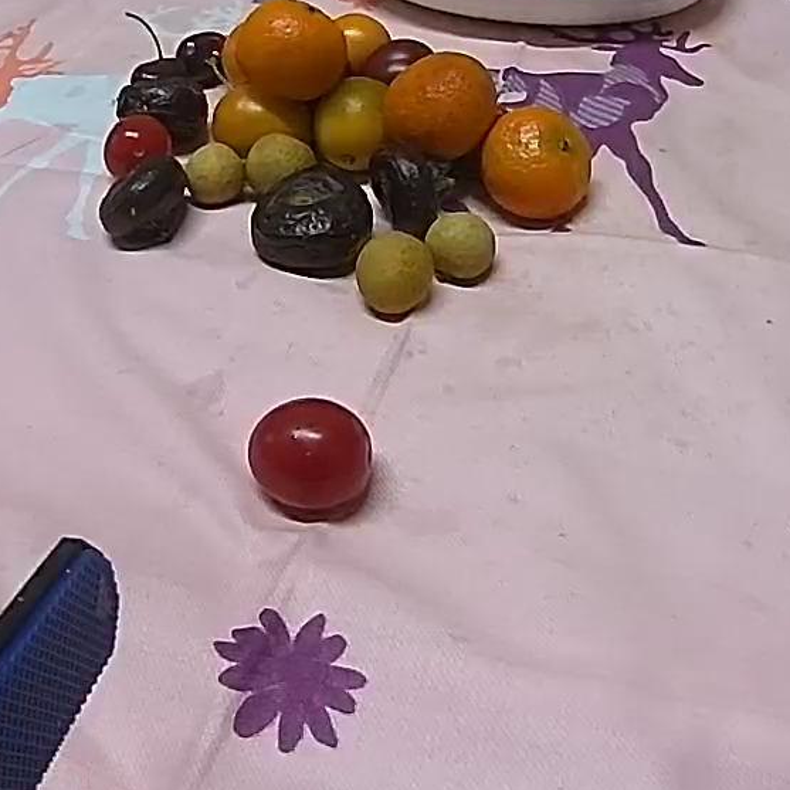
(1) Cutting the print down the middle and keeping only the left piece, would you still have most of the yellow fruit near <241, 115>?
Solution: Yes
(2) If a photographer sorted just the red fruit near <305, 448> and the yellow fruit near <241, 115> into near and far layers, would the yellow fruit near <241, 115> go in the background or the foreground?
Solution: The background
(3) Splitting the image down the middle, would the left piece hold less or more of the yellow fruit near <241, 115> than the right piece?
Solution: More
